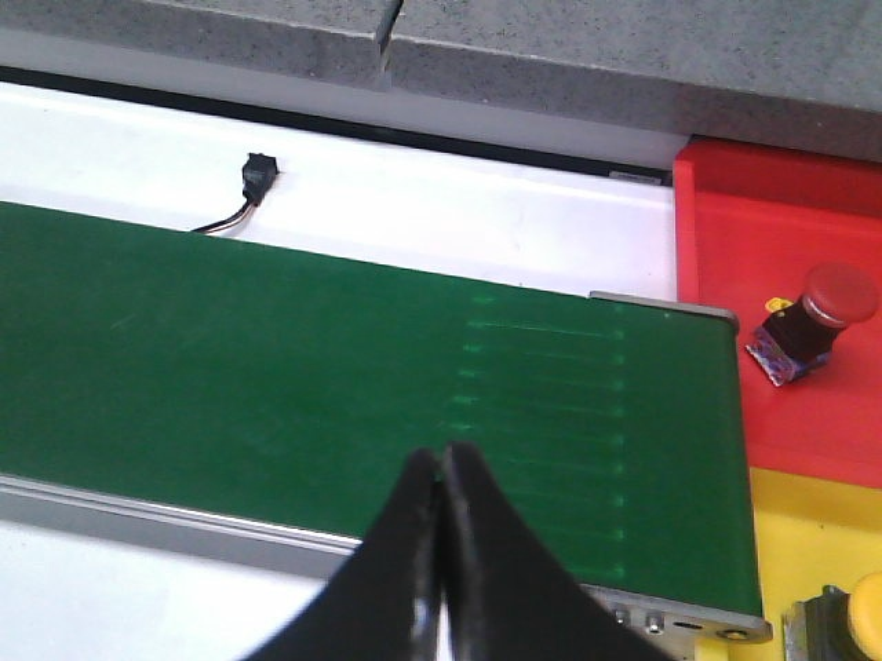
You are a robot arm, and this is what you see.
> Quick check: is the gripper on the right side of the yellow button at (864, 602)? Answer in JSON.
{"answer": false}
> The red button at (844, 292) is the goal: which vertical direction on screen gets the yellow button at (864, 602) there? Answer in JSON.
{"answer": "up"}
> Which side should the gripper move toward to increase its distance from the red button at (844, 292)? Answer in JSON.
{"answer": "left"}
